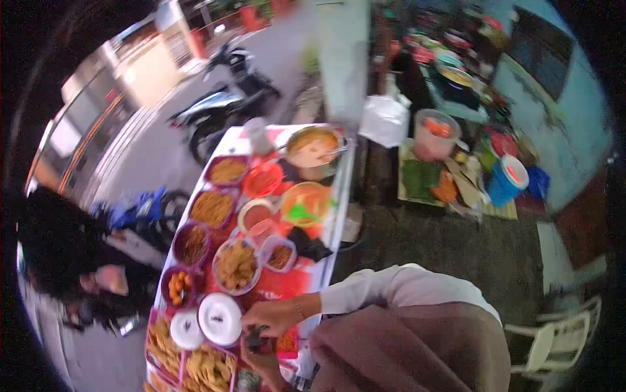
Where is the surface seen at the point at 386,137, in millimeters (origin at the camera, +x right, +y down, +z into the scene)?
(290, -265, 764)

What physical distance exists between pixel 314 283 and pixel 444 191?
2.847 feet

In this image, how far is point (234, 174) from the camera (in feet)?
3.113

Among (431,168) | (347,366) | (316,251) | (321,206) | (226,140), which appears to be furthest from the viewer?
(226,140)

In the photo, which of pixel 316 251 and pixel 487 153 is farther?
pixel 487 153

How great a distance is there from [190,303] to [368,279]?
2.595 feet

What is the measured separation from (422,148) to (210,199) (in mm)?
1233

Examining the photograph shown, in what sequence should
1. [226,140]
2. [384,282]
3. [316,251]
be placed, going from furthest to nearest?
[226,140] > [316,251] > [384,282]

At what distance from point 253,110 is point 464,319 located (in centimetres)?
227.2

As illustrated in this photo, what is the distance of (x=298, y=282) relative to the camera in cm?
71.0

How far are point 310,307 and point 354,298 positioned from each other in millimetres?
87

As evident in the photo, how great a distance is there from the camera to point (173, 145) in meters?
1.923

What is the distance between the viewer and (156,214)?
1145 mm

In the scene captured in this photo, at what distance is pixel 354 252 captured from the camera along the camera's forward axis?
146.1 cm

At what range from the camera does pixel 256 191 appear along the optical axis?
906 millimetres

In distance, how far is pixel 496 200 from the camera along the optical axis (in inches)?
35.36

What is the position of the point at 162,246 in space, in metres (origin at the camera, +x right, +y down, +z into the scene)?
(-1.260, 0.362, 1.257)

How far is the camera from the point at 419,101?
1.166m

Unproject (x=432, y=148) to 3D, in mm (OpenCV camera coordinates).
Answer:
(712, -329, 1043)

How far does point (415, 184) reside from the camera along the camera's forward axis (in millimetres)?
1075

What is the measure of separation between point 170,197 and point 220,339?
1.343 m

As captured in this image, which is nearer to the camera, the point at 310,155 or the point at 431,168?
the point at 310,155

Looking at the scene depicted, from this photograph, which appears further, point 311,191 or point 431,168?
point 431,168
